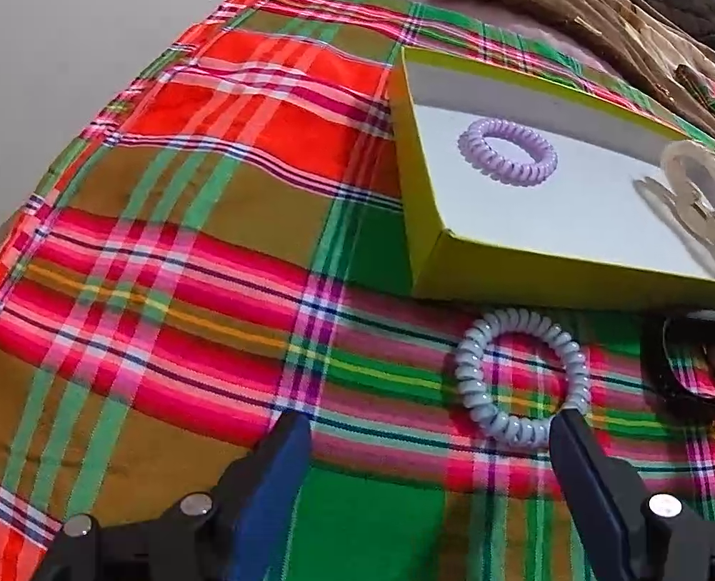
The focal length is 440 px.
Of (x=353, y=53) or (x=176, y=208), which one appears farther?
(x=353, y=53)

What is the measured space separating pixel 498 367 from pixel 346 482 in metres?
0.067

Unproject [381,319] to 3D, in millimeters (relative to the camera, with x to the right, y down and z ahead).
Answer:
(8, 10, 150)

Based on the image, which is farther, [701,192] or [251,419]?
[701,192]

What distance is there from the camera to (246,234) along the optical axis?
157 millimetres

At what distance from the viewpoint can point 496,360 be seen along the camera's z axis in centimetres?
14.9

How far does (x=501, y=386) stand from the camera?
14.3 centimetres

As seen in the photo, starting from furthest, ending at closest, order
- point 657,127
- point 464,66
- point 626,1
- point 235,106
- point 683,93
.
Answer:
point 626,1
point 683,93
point 657,127
point 464,66
point 235,106

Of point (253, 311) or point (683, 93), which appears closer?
point (253, 311)

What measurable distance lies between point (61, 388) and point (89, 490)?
3.4 centimetres

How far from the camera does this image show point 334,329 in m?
0.144

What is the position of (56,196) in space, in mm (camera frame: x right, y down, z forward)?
(-134, -41, 156)

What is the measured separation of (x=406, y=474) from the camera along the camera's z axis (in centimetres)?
12.1

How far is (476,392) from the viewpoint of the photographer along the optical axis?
133mm

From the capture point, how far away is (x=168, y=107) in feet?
0.643

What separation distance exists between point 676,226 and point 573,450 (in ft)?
0.699

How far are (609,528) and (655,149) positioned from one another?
0.300 meters

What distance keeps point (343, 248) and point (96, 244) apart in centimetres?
9.7

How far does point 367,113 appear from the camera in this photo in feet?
0.725

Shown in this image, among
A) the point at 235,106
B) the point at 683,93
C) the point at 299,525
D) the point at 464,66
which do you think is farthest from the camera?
the point at 683,93

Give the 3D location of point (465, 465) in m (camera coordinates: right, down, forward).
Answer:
(0.032, 0.054, 0.125)

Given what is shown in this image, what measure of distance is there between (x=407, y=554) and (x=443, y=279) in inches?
3.48

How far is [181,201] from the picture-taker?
6.29 inches
